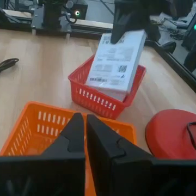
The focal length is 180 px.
<question>How much distance separates the camera from the spot at x=97, y=58?
[A] 68.2 cm
[B] 35.0 cm</question>
<answer>B</answer>
<question>I'd like to know which is nearer the camera: the spot at x=146, y=14 or the spot at x=169, y=61.
[A] the spot at x=169, y=61
[B] the spot at x=146, y=14</question>
<answer>B</answer>
<question>Camera distance of the spot at x=129, y=121?
[A] 62.9 cm
[B] 35.1 cm</question>
<answer>B</answer>
<question>Checking: how far is the spot at x=54, y=66 from my camera right now?
[A] 76.3 cm
[B] 43.0 cm</question>
<answer>B</answer>
<question>closer to camera: the spot at x=57, y=117 or the spot at x=176, y=61?
[A] the spot at x=176, y=61
[B] the spot at x=57, y=117</question>
<answer>B</answer>
<question>The spot at x=176, y=61 from the spot at x=146, y=14, distance?
[A] 6.9 cm
[B] 56.0 cm
[C] 27.9 cm
[D] 13.9 cm</question>
<answer>C</answer>
